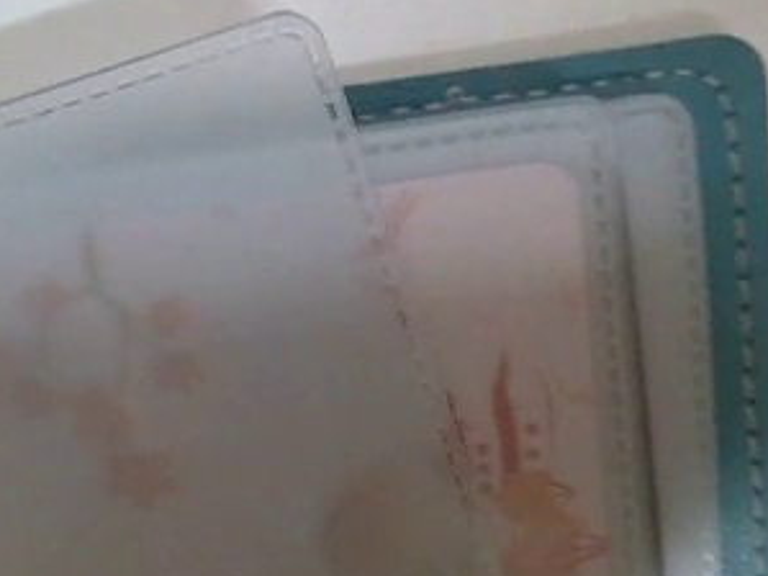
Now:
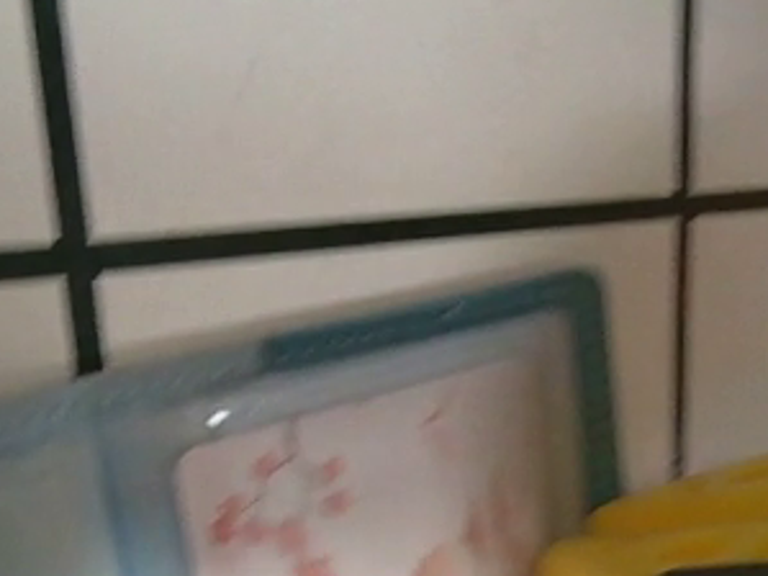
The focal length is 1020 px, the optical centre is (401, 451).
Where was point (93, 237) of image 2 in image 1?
out of view
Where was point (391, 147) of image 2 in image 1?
out of view
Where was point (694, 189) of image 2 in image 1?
out of view
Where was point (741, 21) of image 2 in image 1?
out of view
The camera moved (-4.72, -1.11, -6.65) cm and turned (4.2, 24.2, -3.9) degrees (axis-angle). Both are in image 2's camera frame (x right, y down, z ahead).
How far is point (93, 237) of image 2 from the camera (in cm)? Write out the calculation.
Match in image 1: out of view, so can't triangulate
Estimated depth ~ 11.8 cm
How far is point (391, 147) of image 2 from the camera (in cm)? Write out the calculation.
Match in image 1: out of view, so can't triangulate
Estimated depth ~ 13.6 cm
